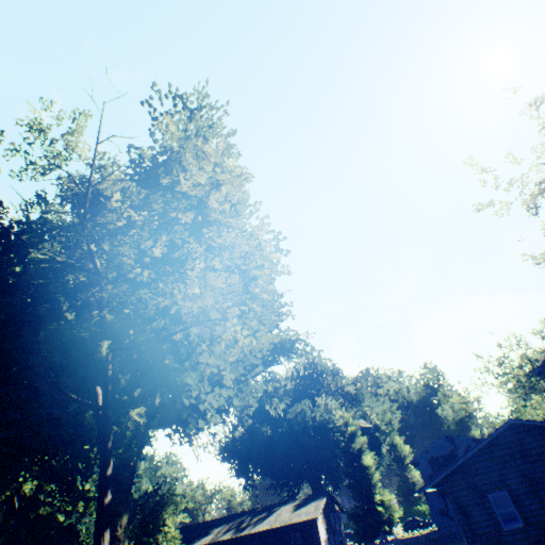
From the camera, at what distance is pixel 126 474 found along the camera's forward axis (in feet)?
86.6

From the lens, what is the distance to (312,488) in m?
56.7

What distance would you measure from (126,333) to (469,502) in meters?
21.3

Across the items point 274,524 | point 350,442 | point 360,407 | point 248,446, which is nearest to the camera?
point 274,524

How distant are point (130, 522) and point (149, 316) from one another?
6650 cm

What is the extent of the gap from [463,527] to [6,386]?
2791cm

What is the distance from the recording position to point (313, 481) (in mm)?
52359

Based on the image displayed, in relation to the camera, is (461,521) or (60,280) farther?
(461,521)

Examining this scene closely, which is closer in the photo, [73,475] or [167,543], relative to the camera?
[167,543]

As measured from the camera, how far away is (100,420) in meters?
14.2

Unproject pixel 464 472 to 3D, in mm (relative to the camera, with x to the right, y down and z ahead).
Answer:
(11369, 11758, 20928)

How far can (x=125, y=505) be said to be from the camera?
25.5 m

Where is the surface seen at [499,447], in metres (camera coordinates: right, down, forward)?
(13.43, 10.29, 20.80)

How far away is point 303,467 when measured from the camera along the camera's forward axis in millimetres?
53726

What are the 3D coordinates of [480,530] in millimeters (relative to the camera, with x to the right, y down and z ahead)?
(11372, 14055, 19520)

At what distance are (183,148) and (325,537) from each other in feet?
133

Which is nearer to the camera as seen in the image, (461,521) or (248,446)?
(461,521)

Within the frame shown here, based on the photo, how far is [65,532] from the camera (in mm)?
51428

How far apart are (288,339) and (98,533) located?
3233 cm

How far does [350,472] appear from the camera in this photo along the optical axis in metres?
45.9

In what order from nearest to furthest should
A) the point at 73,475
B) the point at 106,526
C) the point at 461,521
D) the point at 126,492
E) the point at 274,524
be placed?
the point at 106,526 < the point at 461,521 < the point at 126,492 < the point at 73,475 < the point at 274,524

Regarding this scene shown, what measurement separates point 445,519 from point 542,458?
24.7 meters

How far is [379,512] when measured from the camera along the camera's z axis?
41.7 m
